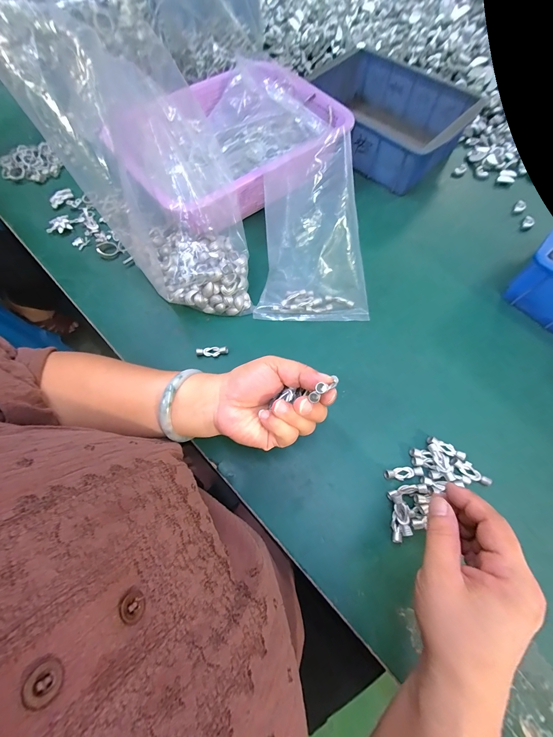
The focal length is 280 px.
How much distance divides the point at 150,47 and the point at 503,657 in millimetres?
804

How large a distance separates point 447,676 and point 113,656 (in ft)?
0.60

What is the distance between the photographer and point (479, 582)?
6.97 inches

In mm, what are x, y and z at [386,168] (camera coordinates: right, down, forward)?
(165, -300, 424)

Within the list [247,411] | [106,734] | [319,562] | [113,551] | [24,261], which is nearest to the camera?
[106,734]

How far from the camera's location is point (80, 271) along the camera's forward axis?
0.39m

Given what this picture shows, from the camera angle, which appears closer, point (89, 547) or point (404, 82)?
point (89, 547)

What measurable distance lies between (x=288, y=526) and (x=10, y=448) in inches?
8.93

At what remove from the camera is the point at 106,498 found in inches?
6.30

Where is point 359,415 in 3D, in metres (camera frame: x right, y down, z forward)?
(0.095, 0.053, 0.320)

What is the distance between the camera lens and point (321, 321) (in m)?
0.36

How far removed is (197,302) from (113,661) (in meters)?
0.30

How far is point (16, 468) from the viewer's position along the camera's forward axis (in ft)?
0.49

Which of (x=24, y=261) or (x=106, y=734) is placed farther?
(x=24, y=261)

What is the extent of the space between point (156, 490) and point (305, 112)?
502 mm

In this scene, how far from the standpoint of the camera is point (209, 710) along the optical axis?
5.07 inches

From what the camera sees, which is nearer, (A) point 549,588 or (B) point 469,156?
(A) point 549,588

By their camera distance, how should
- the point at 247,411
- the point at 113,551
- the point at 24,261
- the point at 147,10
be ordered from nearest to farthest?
the point at 113,551 < the point at 247,411 < the point at 147,10 < the point at 24,261

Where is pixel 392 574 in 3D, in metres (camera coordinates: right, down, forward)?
(0.107, 0.191, 0.261)

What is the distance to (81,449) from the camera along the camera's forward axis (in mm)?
179

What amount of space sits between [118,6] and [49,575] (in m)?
0.68

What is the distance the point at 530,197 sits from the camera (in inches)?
17.29

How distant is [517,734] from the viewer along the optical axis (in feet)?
0.72
